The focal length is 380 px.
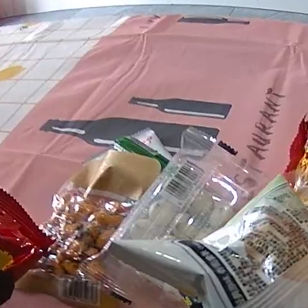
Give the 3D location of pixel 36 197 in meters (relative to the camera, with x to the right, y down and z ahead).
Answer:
(-0.102, 0.033, 0.323)

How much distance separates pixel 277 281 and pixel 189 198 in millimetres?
116

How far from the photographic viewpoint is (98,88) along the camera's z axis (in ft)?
1.439

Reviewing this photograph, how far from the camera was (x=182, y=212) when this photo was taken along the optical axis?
8.96 inches

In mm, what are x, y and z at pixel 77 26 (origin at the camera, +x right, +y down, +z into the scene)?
(-131, -207, 606)

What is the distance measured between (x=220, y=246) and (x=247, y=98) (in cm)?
27.5

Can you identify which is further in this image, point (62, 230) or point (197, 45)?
point (197, 45)

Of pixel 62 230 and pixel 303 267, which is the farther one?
pixel 62 230

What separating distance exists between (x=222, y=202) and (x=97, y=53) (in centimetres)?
35.1

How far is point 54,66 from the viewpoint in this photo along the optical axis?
508 millimetres

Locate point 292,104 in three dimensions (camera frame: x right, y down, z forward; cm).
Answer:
(13.1, -5.1, 36.1)

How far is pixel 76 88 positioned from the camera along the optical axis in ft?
1.475

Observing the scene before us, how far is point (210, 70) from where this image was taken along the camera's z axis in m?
0.429

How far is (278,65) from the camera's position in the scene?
420mm

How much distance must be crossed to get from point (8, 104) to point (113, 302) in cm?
32.1

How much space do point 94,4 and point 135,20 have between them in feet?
4.902

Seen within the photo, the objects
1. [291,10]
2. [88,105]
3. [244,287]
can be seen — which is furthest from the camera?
[291,10]

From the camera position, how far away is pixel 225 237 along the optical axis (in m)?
0.131

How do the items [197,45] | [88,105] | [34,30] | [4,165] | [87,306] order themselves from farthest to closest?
[34,30] → [197,45] → [88,105] → [4,165] → [87,306]

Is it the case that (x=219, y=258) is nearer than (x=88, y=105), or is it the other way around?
(x=219, y=258)

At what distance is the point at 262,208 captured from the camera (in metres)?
0.137

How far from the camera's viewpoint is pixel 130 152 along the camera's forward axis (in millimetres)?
283
